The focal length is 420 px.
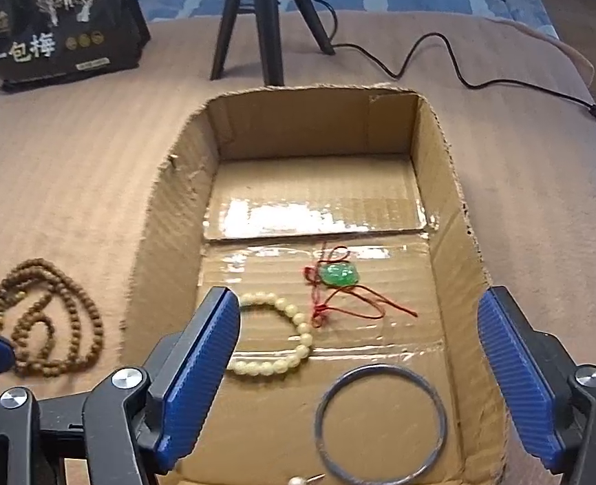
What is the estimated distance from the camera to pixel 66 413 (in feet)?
0.249

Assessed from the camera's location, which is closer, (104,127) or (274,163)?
(274,163)

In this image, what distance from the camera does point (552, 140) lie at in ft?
1.068

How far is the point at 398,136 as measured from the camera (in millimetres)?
309

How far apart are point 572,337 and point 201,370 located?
0.793ft

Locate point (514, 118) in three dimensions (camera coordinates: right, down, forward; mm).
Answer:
(200, -112, 345)

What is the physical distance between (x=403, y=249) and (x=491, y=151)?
5.16 inches

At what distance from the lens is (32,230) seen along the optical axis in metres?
0.328

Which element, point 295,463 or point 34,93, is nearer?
point 295,463

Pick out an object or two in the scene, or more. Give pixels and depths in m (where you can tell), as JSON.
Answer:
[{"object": "grey bangle", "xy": [382, 424]}, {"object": "open cardboard box", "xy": [160, 221], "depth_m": 0.250}, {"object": "small pearl earring", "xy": [296, 484], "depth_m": 0.197}, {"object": "cream bead bracelet", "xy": [274, 365]}, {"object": "black printed bag", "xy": [58, 18], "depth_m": 0.402}, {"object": "brown bead necklace", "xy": [47, 324]}]

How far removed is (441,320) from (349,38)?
1.110ft

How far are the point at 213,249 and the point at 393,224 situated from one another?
0.125 meters

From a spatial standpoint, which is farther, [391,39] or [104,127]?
[391,39]

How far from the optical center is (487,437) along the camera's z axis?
0.558 feet

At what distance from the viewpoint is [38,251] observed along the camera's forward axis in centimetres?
31.5

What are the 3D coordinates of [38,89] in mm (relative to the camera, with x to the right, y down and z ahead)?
(-356, -185, 463)

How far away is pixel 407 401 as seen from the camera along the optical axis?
0.716ft

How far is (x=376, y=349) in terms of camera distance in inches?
9.47
